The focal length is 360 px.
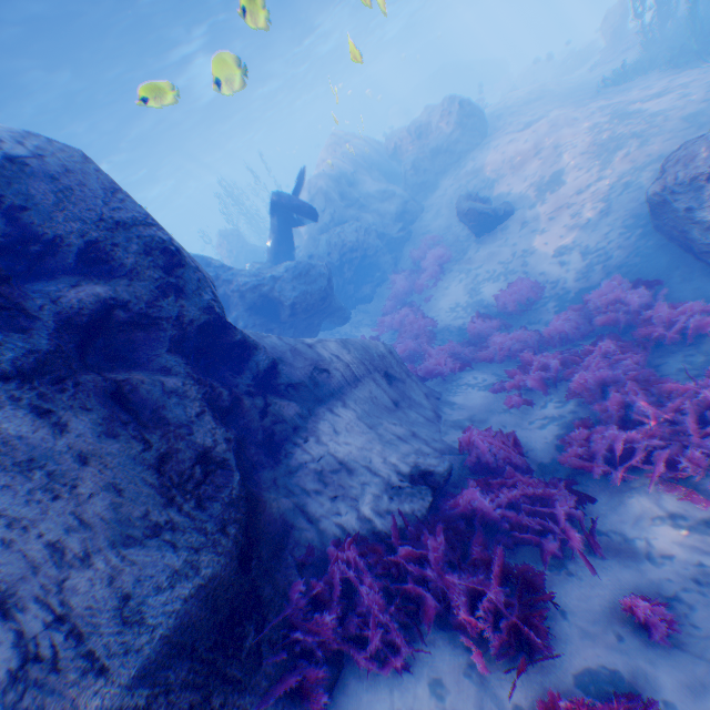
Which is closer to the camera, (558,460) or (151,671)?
(151,671)

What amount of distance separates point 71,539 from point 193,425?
1547 millimetres

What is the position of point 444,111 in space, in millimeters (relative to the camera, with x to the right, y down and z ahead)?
(4536, -12368, 18031)

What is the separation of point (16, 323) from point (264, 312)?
9.53 m

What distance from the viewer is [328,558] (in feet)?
14.9

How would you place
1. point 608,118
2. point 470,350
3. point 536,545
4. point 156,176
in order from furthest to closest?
1. point 156,176
2. point 608,118
3. point 470,350
4. point 536,545

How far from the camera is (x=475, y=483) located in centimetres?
505

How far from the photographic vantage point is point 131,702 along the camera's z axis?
242 cm

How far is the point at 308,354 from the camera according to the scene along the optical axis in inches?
275

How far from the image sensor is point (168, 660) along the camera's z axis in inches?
105

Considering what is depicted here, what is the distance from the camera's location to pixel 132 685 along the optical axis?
8.09ft

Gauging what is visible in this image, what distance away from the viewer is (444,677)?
3.36 m

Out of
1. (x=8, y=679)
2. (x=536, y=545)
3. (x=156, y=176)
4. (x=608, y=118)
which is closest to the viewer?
(x=8, y=679)

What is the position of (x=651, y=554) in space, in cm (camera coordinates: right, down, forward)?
(336, 226, 402)

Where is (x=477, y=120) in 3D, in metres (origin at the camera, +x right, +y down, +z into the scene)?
(6.44, -12.33, 18.66)

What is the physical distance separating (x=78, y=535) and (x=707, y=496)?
6.56 metres

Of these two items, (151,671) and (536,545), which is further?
(536,545)

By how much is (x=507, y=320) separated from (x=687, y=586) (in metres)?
8.21

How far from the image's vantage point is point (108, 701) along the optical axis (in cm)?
236

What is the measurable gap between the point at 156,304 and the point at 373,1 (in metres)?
39.2

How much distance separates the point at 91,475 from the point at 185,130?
36.5 meters

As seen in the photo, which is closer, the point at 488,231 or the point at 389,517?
the point at 389,517

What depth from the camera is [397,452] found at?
5953mm
